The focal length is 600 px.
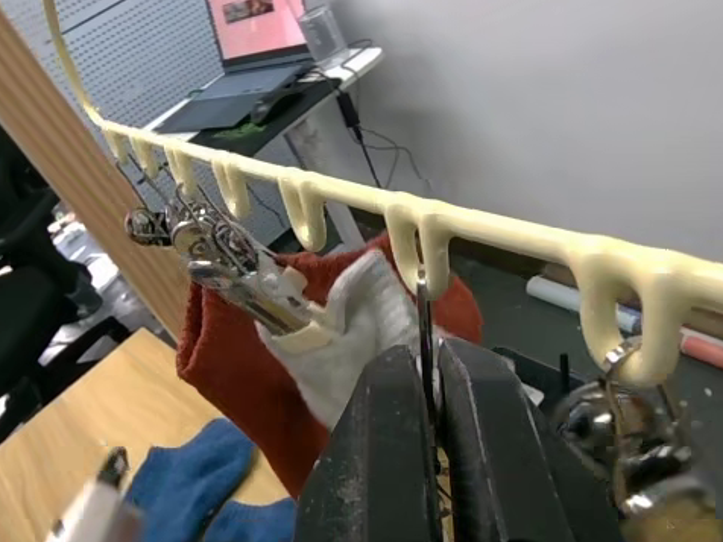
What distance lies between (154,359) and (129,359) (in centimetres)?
3.6

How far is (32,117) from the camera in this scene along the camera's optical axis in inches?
16.79

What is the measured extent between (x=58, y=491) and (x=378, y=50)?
0.905m

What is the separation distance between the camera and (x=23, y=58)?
1.385ft

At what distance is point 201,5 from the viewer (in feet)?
5.099

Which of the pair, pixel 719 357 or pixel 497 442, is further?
pixel 719 357

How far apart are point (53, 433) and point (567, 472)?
59.0cm

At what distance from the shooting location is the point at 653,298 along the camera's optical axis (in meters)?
0.082

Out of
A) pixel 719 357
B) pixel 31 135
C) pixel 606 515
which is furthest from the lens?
pixel 719 357

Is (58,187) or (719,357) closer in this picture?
(58,187)

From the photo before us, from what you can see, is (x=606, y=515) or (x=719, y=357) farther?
(x=719, y=357)

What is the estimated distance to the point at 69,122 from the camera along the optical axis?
0.449 m

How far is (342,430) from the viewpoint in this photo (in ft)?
0.243

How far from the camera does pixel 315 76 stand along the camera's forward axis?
3.843 ft

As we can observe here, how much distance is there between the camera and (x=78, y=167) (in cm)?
45.6

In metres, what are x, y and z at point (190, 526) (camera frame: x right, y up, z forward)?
(-0.112, -0.167, 0.383)

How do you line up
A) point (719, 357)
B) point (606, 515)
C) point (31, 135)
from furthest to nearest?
point (719, 357) > point (31, 135) > point (606, 515)

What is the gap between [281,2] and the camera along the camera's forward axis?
1.217m

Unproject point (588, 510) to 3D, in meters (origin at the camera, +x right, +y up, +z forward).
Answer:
(0.024, -0.026, 0.062)

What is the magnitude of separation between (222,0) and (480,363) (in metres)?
1.398

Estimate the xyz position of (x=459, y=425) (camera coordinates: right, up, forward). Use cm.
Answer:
(1.3, -2.0, 7.6)

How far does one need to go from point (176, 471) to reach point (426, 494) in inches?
16.11

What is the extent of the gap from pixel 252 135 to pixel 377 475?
104.0cm
